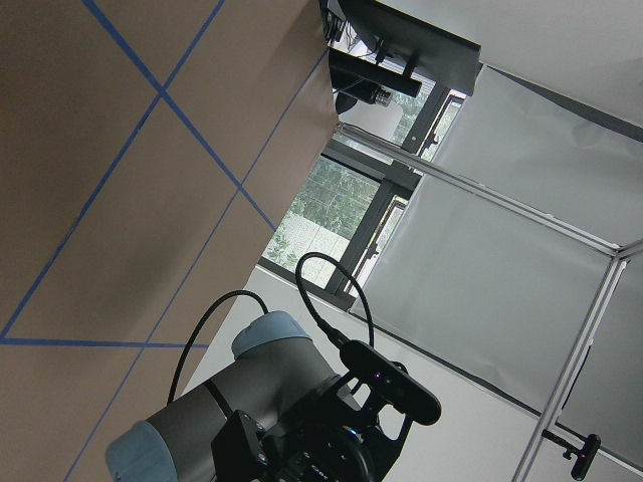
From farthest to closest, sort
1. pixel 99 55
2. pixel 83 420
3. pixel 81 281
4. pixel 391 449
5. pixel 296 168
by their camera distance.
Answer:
pixel 296 168, pixel 83 420, pixel 81 281, pixel 99 55, pixel 391 449

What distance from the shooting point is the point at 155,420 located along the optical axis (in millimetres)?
433

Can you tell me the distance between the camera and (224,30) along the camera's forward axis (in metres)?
0.721

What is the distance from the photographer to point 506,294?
2.545 metres

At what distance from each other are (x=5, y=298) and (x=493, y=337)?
2.380 metres

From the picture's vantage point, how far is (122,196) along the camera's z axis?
0.687 metres

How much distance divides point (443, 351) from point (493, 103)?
59.02 inches

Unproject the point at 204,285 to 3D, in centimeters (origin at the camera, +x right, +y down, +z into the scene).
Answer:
(-28.3, 10.3, 112.7)

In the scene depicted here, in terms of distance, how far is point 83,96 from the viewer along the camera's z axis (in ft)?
1.771

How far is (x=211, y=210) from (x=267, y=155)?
0.215m

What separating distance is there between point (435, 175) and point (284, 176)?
1.516ft

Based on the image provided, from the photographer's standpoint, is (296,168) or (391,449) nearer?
(391,449)

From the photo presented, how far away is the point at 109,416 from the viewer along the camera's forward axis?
0.988 m

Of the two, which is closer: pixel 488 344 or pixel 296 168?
pixel 296 168

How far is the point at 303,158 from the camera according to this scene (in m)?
1.342

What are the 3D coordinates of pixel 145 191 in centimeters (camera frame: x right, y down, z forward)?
(-27.7, -8.1, 73.4)

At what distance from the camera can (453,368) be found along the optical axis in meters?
2.501

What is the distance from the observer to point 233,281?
1.295 m

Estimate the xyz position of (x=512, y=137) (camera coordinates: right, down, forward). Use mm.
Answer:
(1132, -627, 2758)

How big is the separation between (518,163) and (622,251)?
157.9 centimetres

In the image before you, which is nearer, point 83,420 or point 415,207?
point 83,420

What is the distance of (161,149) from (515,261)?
2292mm

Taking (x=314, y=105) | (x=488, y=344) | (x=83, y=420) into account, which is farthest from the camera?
(x=488, y=344)
